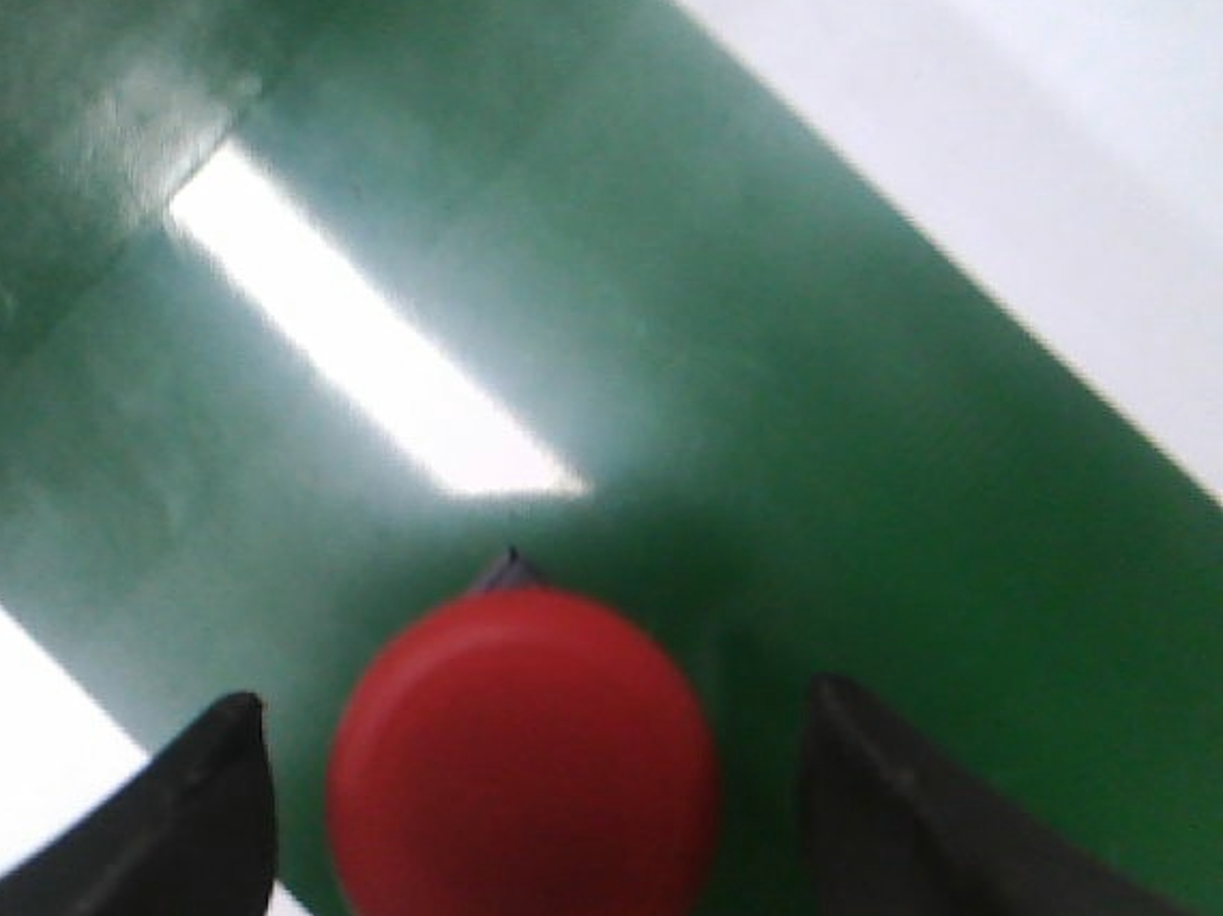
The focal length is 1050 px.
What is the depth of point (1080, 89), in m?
0.247
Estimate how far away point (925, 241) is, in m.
0.174
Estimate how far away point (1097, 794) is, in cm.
17.1
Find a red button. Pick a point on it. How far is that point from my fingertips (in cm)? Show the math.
Where the fingertips would meet: pixel (557, 769), depth ≈ 11.7 cm
Red button: pixel (524, 777), depth ≈ 11.0 cm
Forward = object depth - fingertip depth = 11.0 - 11.7 = -0.7 cm
Right of the fingertips ≈ -0.4 cm
Down from the fingertips ≈ -0.1 cm
Distance = sqrt(forward^2 + right^2 + down^2) = sqrt((-0.7)^2 + (-0.4)^2 + (-0.1)^2) = 0.8 cm
